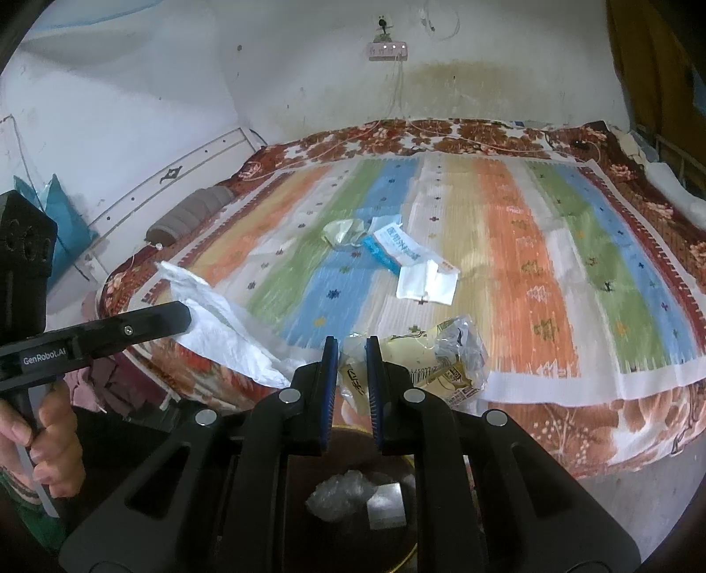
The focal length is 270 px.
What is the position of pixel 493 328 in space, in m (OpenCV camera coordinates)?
(0.190, 0.065, 0.320)

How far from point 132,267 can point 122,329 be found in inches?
35.67

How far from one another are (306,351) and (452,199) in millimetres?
492

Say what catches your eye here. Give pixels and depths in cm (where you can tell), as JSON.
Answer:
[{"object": "round brown bin", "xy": [353, 498], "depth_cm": 35.7}, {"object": "yellow-and-clear plastic wrapper", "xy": [437, 356]}]

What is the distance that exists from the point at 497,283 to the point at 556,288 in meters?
0.105

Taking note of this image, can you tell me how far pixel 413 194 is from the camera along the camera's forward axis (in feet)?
2.183

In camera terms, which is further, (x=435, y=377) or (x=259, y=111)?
(x=259, y=111)

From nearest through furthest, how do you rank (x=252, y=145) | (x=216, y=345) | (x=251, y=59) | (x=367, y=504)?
(x=216, y=345), (x=367, y=504), (x=251, y=59), (x=252, y=145)

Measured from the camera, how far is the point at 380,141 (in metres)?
1.092

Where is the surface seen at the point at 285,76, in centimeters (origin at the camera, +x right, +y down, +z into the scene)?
(-34.5, -109.2, 112.5)

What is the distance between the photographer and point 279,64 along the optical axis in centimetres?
108.0

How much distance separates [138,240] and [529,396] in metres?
1.319

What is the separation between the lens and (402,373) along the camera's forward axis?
3.69 inches

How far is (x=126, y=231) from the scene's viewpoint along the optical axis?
0.842 metres

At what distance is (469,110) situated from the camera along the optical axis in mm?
971

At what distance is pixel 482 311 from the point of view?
34.6 centimetres

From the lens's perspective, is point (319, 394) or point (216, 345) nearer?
point (319, 394)

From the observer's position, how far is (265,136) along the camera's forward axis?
1433mm
